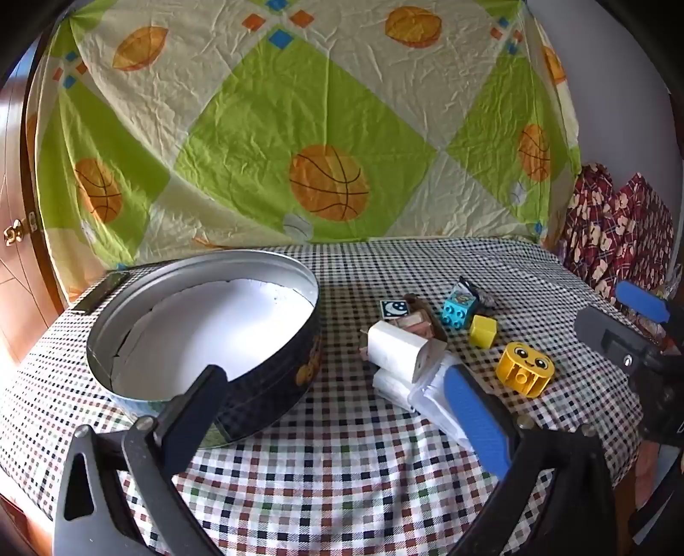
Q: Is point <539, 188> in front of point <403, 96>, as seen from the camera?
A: no
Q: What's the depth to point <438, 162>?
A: It's 47.1 centimetres away.
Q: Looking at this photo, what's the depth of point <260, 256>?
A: It's roughly 34.9 centimetres from the lens.
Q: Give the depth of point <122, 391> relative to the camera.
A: It's about 19.0 centimetres away.
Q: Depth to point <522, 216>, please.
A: I'd estimate 53.8 centimetres.
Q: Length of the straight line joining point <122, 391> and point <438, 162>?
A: 64.4 centimetres or so.
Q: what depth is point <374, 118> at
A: Estimated at 40.9 centimetres.
